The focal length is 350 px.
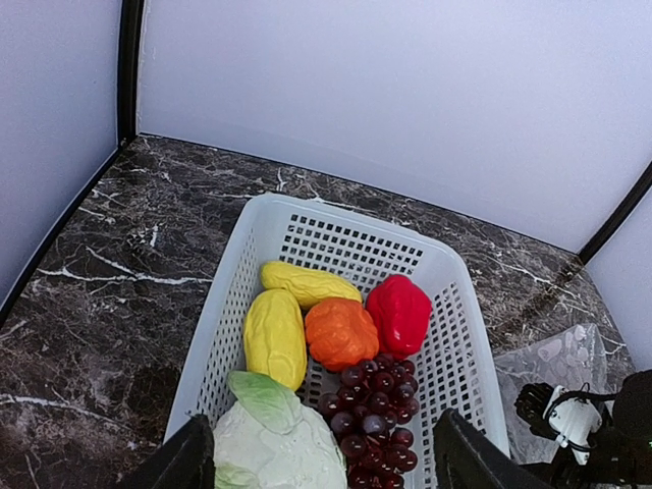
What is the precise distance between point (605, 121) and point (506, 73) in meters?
0.297

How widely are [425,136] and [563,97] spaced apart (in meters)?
0.315

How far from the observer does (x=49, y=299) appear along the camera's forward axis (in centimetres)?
31.2

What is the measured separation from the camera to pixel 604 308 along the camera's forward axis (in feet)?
2.107

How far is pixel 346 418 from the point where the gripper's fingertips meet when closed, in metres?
0.198

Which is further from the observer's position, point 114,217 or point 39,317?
point 114,217

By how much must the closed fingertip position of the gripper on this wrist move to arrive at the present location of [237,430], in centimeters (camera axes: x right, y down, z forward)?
(-5.8, 7.5, 12.5)

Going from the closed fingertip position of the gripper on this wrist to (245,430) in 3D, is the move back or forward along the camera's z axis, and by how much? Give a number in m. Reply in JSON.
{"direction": "forward", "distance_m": 0.126}

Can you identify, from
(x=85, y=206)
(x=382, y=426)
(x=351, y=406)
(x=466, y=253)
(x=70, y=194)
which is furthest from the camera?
(x=466, y=253)

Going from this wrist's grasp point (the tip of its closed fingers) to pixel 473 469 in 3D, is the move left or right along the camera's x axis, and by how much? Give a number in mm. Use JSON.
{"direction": "right", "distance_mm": 36}

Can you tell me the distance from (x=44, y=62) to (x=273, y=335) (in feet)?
1.414

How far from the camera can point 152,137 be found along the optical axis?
22.92 inches

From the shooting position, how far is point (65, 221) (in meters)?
0.398

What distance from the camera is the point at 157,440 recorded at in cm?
25.9

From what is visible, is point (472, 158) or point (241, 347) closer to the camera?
point (241, 347)

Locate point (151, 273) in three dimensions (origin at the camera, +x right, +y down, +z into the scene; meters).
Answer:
(-0.198, 0.033, 0.385)

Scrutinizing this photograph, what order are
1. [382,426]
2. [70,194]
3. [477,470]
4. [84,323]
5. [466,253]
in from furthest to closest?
[466,253], [70,194], [84,323], [382,426], [477,470]

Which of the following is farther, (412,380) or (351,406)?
(412,380)

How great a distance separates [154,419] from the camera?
0.895ft

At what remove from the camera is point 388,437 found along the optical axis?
0.266m

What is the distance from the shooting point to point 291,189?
581mm

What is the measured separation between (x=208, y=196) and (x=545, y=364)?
1.952 ft

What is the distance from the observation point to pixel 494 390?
0.272 metres

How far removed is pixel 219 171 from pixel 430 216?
0.401 m

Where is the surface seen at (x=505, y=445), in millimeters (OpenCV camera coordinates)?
(160, 169, 233)

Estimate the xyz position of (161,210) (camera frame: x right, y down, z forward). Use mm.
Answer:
(-221, -50, 462)

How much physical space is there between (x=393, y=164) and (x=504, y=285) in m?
0.314
